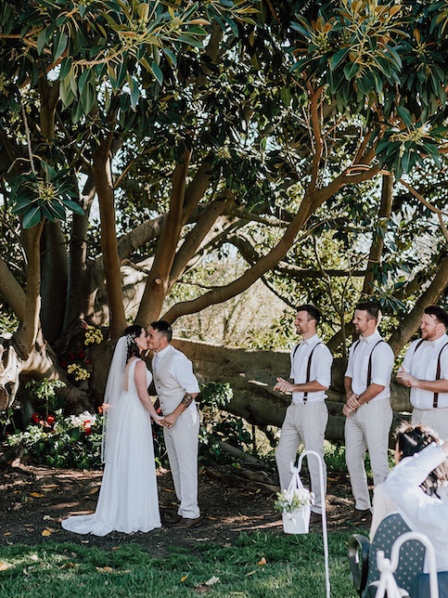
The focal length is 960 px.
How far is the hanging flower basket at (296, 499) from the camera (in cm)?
515.6
